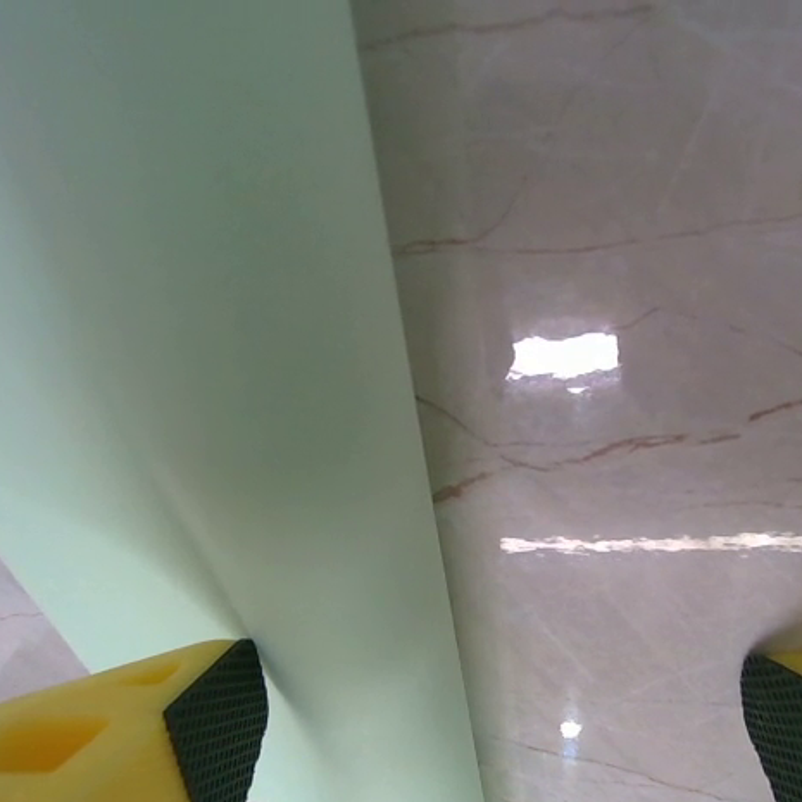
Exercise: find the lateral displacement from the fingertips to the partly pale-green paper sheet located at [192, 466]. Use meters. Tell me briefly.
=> My estimate is 0.042 m to the left.
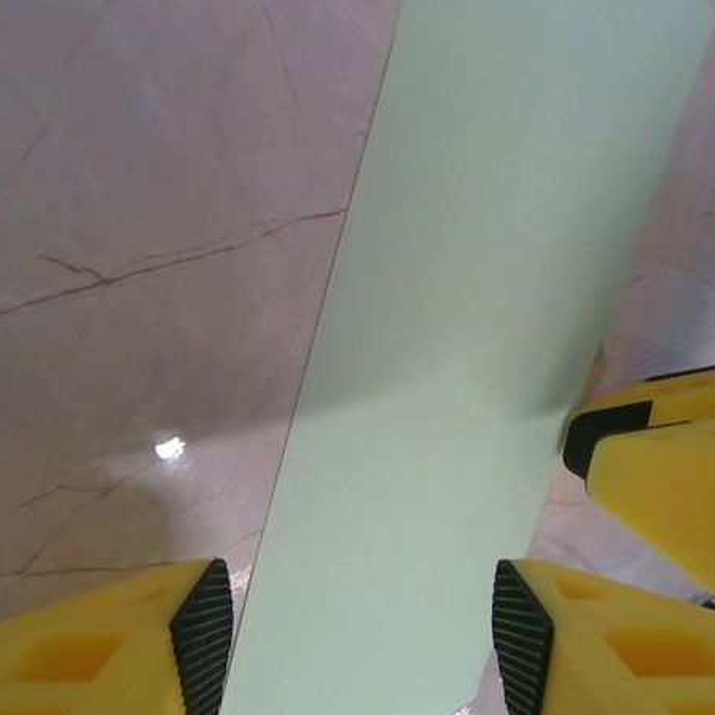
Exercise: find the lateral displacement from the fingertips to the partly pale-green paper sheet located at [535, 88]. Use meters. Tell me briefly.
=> My estimate is 0.033 m to the right.
